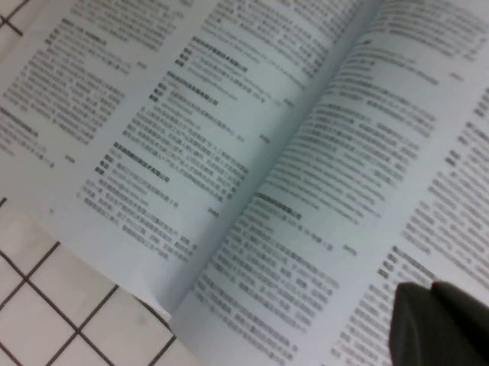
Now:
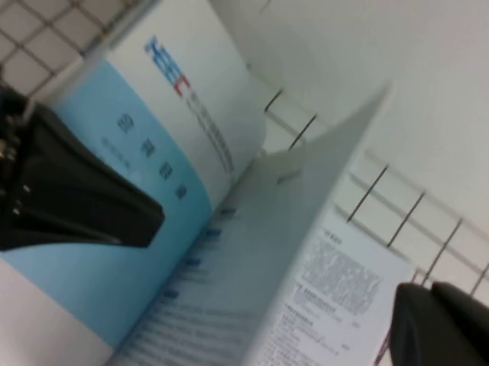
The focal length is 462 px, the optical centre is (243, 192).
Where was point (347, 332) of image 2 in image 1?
out of view
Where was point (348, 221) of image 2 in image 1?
out of view
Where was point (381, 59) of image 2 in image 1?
out of view
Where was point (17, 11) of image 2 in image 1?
out of view
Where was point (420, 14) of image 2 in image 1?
out of view
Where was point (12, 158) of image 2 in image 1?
out of view
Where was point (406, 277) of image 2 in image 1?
out of view
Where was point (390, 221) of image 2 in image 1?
out of view
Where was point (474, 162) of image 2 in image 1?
out of view
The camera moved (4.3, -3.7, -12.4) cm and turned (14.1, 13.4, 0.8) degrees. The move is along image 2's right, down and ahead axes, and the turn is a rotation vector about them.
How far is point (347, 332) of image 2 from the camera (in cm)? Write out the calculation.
Match in image 1: out of view, so can't triangulate
Depth by eye: about 43.0 cm
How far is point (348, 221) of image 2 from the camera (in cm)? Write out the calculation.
Match in image 1: out of view, so can't triangulate
Depth by eye: about 48.1 cm
